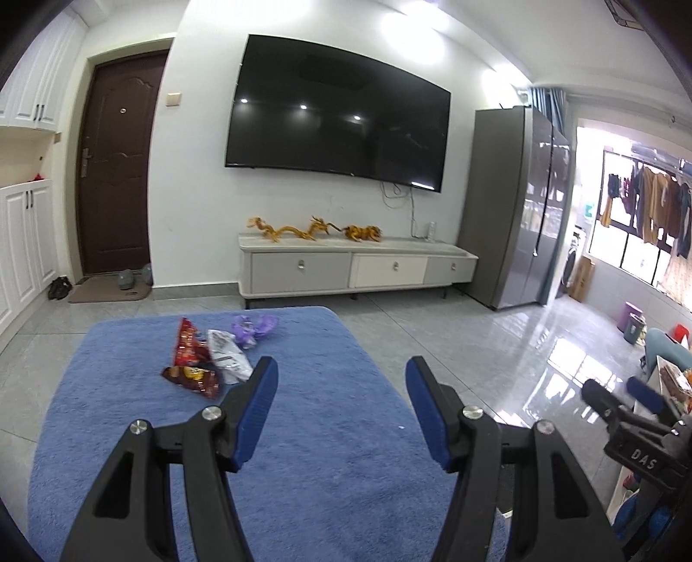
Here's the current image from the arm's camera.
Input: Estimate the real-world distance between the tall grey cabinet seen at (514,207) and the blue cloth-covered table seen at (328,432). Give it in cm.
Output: 209.4 centimeters
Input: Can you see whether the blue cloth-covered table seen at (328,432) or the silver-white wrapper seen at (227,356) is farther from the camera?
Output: The silver-white wrapper is deeper.
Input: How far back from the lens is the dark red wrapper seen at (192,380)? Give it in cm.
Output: Roughly 32.1 centimeters from the viewpoint.
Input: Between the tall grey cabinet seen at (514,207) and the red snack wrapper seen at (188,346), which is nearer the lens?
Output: I'd say the red snack wrapper.
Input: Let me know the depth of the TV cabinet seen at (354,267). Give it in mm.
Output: The depth is 1621 millimeters.
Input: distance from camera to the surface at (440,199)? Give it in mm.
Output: It's roughly 2034 millimeters from the lens.
